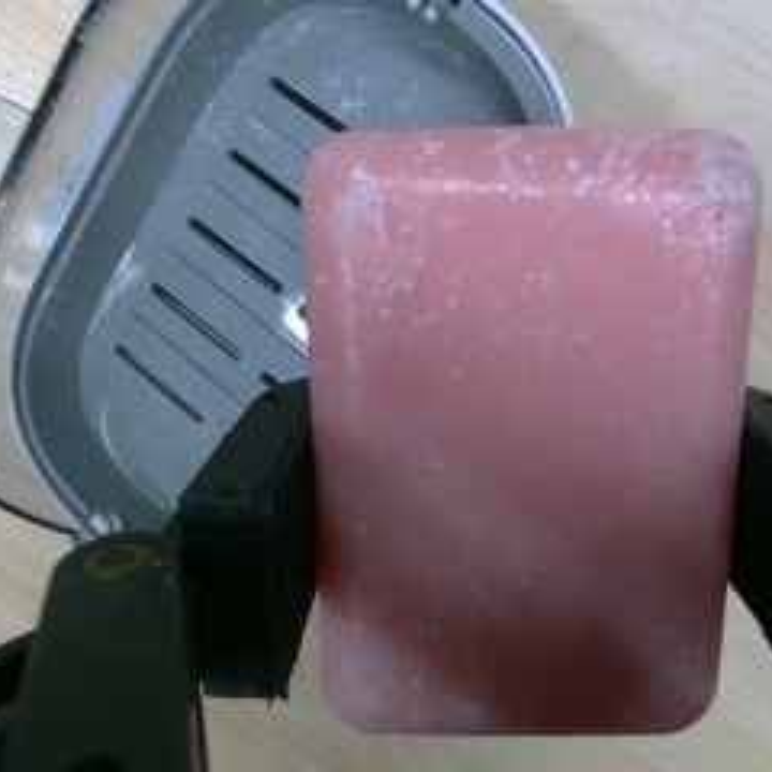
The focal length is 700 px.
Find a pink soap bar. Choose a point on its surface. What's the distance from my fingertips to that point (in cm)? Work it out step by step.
Where the fingertips would meet: at (510, 426), depth: about 11.2 cm
Pink soap bar: at (529, 255), depth: about 7.3 cm
Forward = object depth - fingertip depth = 7.3 - 11.2 = -3.9 cm
Right of the fingertips: about -0.1 cm
Down from the fingertips: about -2.0 cm
Distance = sqrt(forward^2 + right^2 + down^2) = sqrt((-3.9)^2 + (-0.1)^2 + (-2.0)^2) = 4.4 cm
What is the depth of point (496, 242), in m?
0.073
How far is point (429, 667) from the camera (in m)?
0.085
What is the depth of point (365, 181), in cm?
7.2
